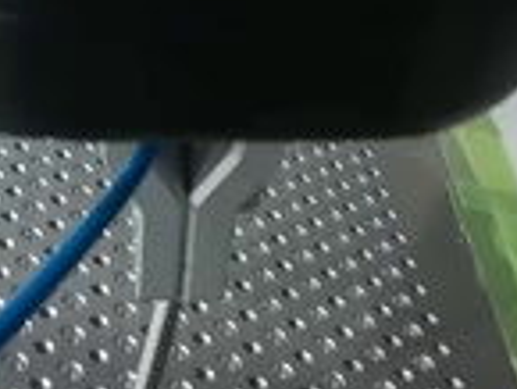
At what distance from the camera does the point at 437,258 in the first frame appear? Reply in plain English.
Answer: The point at 437,258 in the first frame lies at roughly 20.2 inches from the camera.
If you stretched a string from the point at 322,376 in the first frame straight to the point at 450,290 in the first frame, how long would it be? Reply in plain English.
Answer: From the point at 322,376 in the first frame to the point at 450,290 in the first frame it is 3.9 inches.
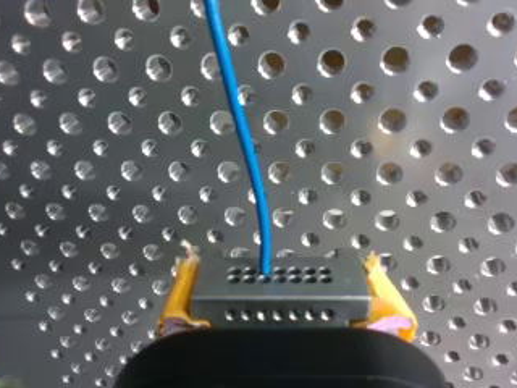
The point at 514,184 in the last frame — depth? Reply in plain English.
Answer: From where the picture was taken, the point at 514,184 in the last frame is about 6.7 inches away.
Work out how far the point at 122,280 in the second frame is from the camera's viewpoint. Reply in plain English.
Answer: The distance between the lens and the point at 122,280 in the second frame is 9.1 inches.
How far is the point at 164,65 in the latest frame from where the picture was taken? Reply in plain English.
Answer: The camera is separated from the point at 164,65 in the latest frame by 6.8 inches.
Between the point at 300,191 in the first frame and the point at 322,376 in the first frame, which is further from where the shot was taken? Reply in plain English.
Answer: Checking the point at 322,376 in the first frame against the point at 300,191 in the first frame, the farther from the camera turns out to be the point at 300,191 in the first frame.
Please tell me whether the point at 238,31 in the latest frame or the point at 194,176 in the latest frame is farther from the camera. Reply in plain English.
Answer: Ranking the point at 238,31 in the latest frame and the point at 194,176 in the latest frame by depth, the farther comes out as the point at 194,176 in the latest frame.
